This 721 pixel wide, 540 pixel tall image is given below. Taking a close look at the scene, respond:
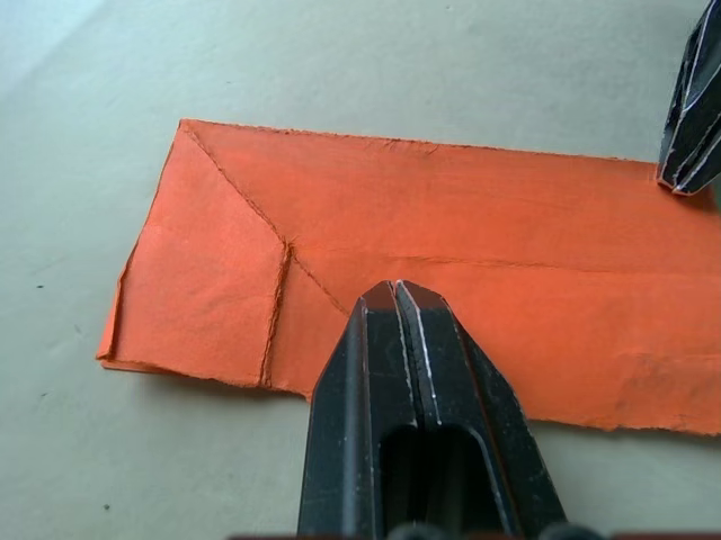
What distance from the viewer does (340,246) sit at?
4.37 inches

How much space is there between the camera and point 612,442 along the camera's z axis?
9.0cm

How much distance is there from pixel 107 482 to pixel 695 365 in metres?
0.125

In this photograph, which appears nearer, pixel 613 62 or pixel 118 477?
pixel 118 477

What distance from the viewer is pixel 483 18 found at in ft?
0.519

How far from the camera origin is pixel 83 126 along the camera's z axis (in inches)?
5.43

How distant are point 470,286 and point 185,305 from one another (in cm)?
6.7

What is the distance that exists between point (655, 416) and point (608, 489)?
0.018 metres

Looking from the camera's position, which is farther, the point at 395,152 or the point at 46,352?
the point at 395,152

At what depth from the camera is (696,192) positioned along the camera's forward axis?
11.9cm

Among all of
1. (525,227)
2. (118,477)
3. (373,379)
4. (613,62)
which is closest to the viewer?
(373,379)

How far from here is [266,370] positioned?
0.095 metres

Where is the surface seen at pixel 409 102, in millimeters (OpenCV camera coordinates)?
(15, -51, 136)

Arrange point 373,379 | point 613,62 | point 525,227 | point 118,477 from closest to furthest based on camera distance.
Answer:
point 373,379
point 118,477
point 525,227
point 613,62

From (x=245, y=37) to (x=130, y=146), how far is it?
60 millimetres

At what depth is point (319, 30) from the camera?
15.8 centimetres

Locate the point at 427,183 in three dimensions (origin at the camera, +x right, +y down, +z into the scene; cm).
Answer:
(1.8, -2.3, 12.2)

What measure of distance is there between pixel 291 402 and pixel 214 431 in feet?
0.054

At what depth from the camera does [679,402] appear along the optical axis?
0.092 metres

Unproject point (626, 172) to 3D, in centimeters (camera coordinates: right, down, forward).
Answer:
(7.5, -2.7, 12.4)

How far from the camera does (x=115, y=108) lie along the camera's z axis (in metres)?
0.142

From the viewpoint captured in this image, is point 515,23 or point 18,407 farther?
point 515,23
